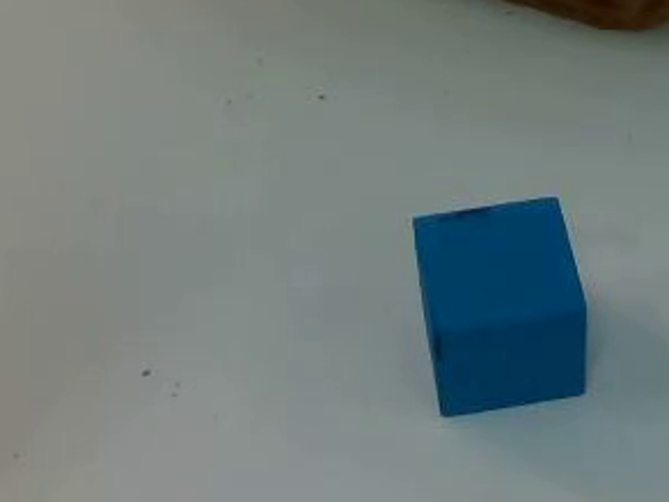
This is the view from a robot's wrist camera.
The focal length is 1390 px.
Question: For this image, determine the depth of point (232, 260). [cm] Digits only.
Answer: 52

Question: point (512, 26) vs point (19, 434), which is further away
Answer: point (512, 26)

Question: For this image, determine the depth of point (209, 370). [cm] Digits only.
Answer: 49

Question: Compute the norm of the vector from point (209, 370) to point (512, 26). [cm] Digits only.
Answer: 21

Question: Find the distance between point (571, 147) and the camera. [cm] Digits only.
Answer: 54

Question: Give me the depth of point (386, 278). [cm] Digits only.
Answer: 51

